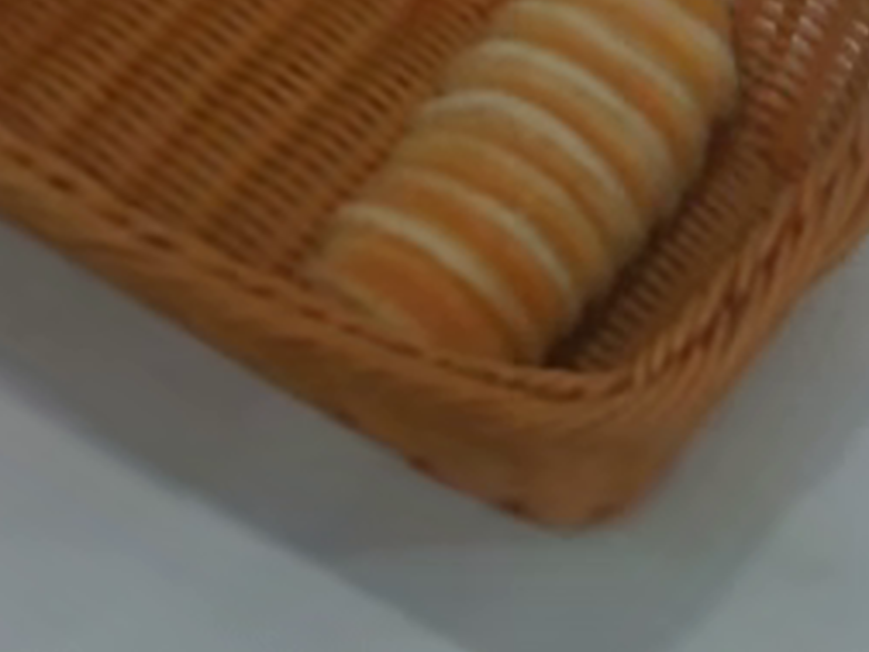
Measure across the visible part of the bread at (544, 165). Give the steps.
Physical span ≈ 6.3 cm
Endpoints: (441, 76), (639, 247)
Span in the image = √((639 − 441)² + (247 − 76)²) = 262 px
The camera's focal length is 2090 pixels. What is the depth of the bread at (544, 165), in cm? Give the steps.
Depth = focal length × physical span / span in the image = 2090 × 6.3 / 262 = 50.3 cm
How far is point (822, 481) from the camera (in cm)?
51.0
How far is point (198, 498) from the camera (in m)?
0.50
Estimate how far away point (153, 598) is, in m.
0.48
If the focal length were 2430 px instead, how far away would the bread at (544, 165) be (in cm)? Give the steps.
Depth = focal length × physical span / span in the image = 2430 × 6.3 / 262 = 58.4 cm
